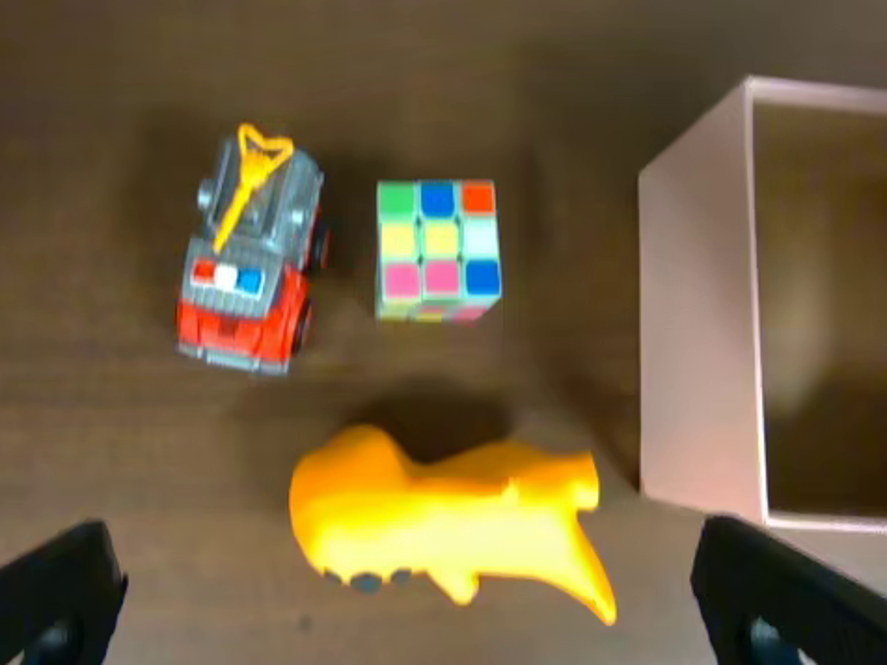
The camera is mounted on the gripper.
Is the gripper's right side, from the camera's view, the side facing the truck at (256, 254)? No.
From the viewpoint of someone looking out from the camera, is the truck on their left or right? Left.
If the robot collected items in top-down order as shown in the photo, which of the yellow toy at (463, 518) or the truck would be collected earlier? The truck.
